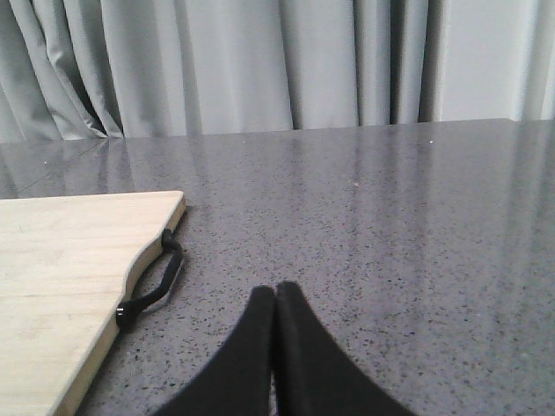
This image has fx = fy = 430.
Which of the spot at pixel (366,280) and the spot at pixel (136,29) is at the greater distance from the camera? -> The spot at pixel (136,29)
closest to cam between the spot at pixel (320,208) and the spot at pixel (168,302)? -> The spot at pixel (168,302)
Would you say the spot at pixel (187,353) is behind the spot at pixel (159,215), depth-wise, from the camera's view? (Y/N) -> N
